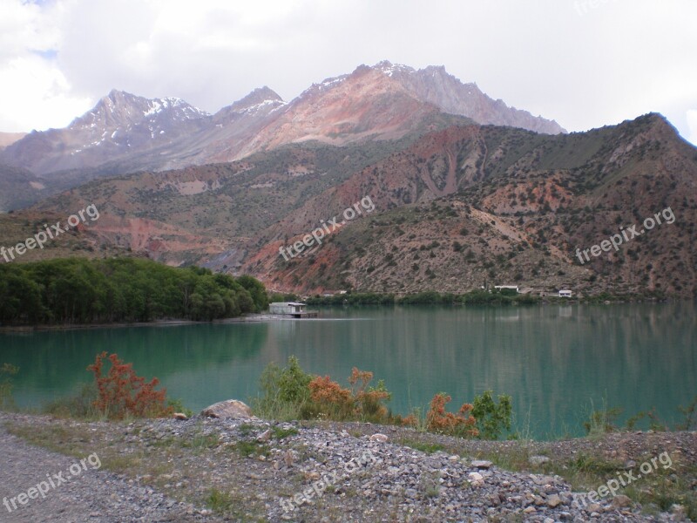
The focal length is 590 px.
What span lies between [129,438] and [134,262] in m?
60.4

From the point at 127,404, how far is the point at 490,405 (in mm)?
8461

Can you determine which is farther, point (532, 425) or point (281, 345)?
point (281, 345)

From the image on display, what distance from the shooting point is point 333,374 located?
27.8m

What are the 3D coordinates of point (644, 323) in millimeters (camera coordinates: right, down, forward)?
(26226, 5523, 52719)

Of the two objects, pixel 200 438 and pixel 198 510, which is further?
pixel 200 438

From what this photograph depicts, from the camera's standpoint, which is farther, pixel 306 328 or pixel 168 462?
pixel 306 328

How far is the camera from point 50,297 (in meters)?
53.6

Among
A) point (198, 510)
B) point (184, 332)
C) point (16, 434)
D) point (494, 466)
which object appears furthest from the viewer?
point (184, 332)

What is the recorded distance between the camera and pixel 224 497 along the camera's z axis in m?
6.52

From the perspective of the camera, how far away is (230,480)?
23.1 ft

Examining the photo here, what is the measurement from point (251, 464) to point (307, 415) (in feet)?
13.1

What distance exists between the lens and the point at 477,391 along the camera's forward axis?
940 inches

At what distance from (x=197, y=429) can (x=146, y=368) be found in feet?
87.8

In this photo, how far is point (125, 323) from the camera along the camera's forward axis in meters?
61.0

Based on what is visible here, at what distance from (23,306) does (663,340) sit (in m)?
50.9

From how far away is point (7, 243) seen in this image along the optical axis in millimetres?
65188

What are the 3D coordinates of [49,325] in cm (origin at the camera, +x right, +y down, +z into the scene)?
(-2701, 578, 5366)

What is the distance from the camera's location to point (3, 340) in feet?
150

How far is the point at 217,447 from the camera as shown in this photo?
8.19m

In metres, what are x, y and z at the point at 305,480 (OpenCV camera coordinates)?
(-0.51, 2.60, 7.07)

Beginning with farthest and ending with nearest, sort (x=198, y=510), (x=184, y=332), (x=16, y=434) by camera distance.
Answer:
(x=184, y=332)
(x=16, y=434)
(x=198, y=510)

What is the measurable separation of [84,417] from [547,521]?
9197 millimetres
